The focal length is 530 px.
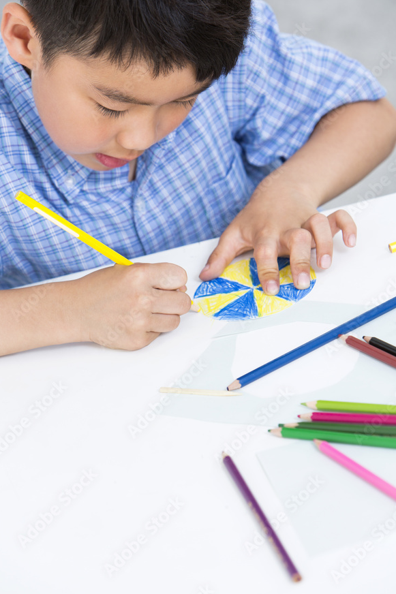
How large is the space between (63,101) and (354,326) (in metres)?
0.35

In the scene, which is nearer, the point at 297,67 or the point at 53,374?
the point at 53,374

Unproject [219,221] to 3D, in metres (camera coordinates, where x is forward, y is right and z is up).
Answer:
(0.82, 0.03, 0.12)

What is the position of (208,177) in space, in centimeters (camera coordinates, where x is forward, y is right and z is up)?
(78, 2, 17)

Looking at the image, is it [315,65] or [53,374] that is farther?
[315,65]

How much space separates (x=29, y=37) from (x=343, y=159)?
1.41 ft

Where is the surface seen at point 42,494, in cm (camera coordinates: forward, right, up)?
(39, -12, -15)

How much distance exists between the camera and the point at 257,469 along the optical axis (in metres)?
0.38

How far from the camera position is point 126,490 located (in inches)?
15.3

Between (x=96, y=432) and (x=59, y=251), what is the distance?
1.11 feet

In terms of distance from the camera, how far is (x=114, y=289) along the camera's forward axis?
1.75ft

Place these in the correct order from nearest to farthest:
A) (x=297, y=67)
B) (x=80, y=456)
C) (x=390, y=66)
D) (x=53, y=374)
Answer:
(x=80, y=456)
(x=53, y=374)
(x=297, y=67)
(x=390, y=66)

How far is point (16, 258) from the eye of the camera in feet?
2.36

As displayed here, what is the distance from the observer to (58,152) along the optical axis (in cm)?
67

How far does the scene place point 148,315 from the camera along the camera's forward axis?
510 mm

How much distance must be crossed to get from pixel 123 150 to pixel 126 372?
0.81ft

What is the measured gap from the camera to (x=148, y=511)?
0.37m

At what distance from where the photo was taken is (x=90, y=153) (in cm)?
61

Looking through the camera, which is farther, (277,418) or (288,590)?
(277,418)

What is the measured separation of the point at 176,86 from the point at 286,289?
0.23 meters

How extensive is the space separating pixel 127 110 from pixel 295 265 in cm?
23

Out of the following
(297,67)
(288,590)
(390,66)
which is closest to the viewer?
(288,590)

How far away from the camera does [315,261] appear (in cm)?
59
